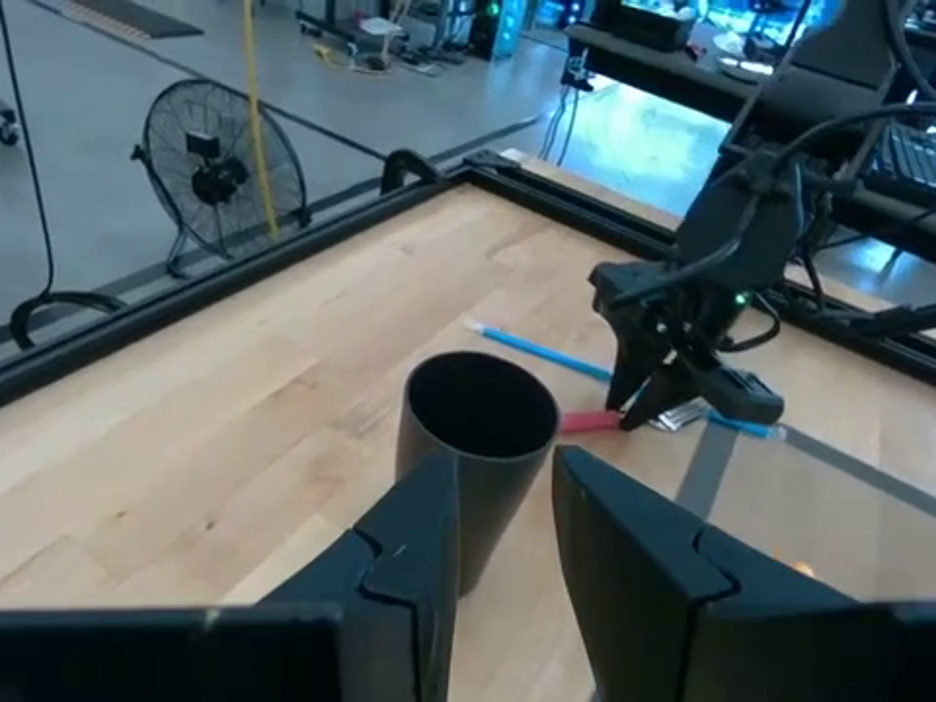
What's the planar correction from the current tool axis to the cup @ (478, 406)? 0.9 cm to the right, 8.9 cm down
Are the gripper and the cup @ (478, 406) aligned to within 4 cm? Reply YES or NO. NO
